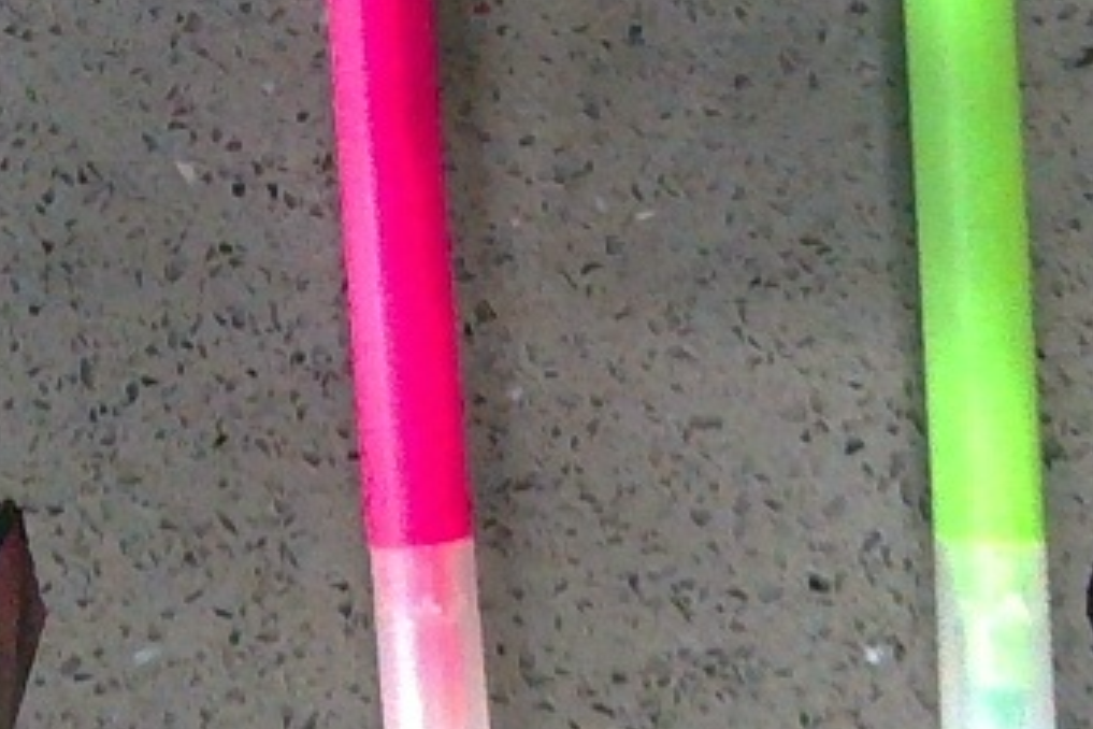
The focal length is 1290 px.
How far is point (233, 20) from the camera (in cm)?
19.9
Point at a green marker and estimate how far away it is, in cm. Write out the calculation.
Position in the image: (965, 159)
Opposite edges: (927, 346), (1033, 341)
Span in pixels = √((1033 - 927)² + (346 - 341)²) = 106 px
Actual span ≈ 1.4 cm
Depth = focal length × actual span / span in pixels = 1290 × 1.4 / 106 = 17.0 cm
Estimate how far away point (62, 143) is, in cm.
19.8
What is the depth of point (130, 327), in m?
0.193
